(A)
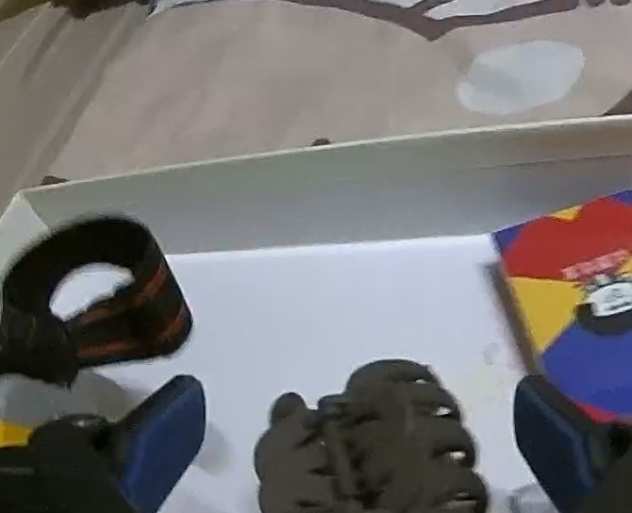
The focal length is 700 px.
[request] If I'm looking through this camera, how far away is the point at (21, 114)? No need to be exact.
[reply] 530 mm
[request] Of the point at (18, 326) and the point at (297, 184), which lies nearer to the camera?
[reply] The point at (18, 326)
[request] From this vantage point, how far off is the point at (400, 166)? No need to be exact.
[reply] 264 mm
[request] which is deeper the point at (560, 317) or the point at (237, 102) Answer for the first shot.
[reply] The point at (237, 102)
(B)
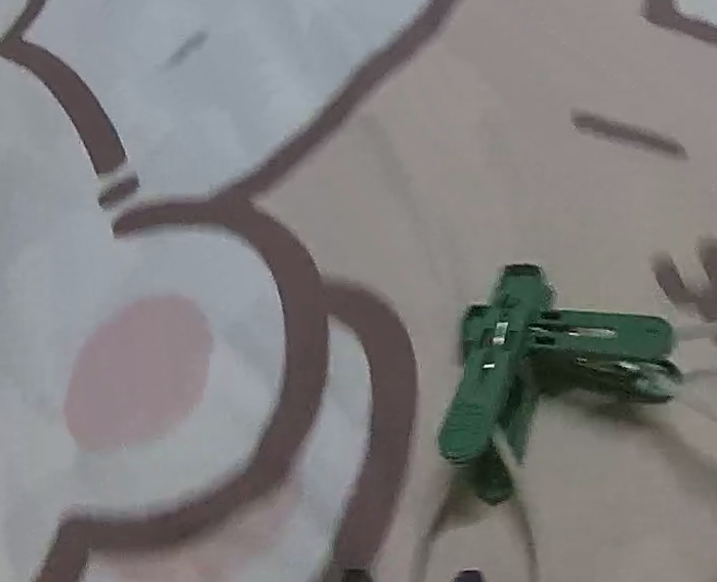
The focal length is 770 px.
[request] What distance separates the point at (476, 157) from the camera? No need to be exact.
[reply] 224 mm
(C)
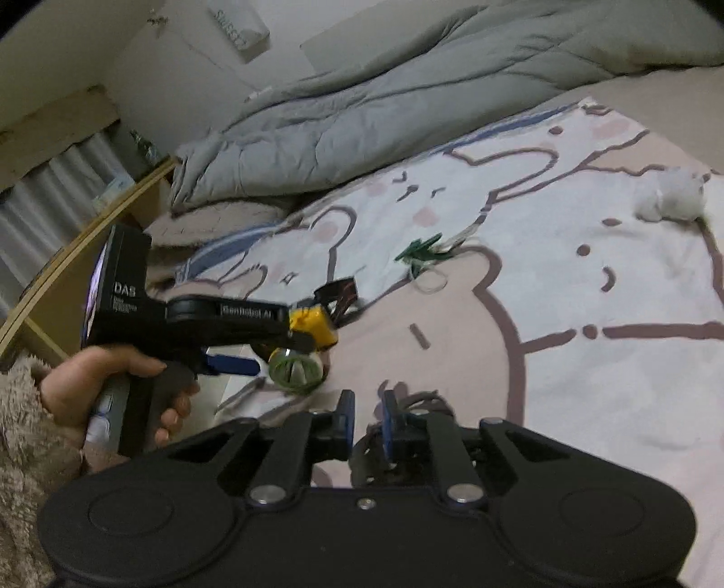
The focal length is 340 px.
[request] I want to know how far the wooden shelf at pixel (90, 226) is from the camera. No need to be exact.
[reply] 681 mm
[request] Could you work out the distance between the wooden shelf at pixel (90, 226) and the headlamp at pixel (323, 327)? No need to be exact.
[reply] 858 mm
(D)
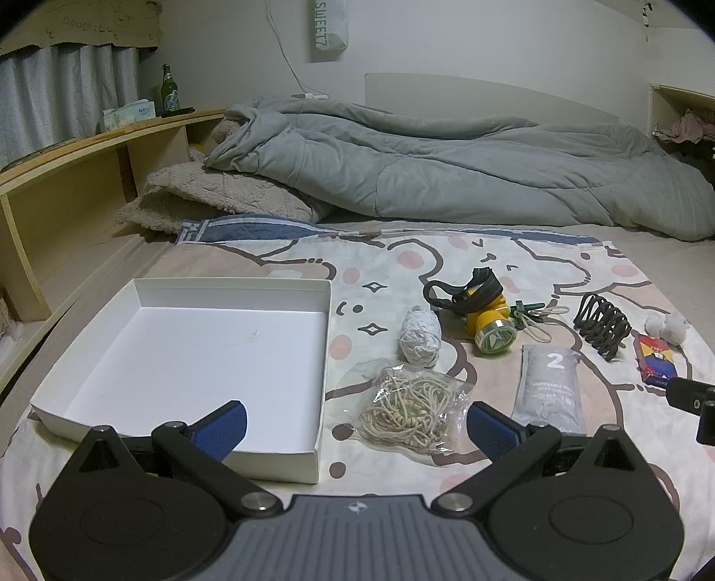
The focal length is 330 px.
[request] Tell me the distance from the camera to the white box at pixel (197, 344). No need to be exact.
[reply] 399 mm
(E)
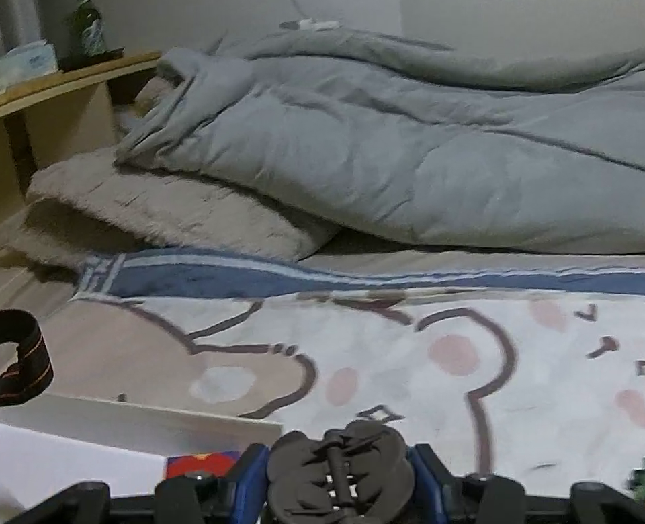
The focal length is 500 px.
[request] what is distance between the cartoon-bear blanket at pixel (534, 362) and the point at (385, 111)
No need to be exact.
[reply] 492 mm
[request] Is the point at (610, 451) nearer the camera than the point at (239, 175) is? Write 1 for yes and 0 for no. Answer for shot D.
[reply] 1
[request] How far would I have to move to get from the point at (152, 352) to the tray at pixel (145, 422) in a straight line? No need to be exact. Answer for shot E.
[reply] 145 mm
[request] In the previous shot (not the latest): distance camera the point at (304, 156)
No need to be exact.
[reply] 696 mm
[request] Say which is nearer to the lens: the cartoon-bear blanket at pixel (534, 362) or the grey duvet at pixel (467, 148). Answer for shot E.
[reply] The cartoon-bear blanket
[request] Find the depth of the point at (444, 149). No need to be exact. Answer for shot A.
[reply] 253 mm
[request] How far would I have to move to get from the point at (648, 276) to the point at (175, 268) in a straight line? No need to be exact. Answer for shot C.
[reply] 958 mm
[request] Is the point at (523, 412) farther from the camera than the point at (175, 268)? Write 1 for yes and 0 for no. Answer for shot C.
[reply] 0
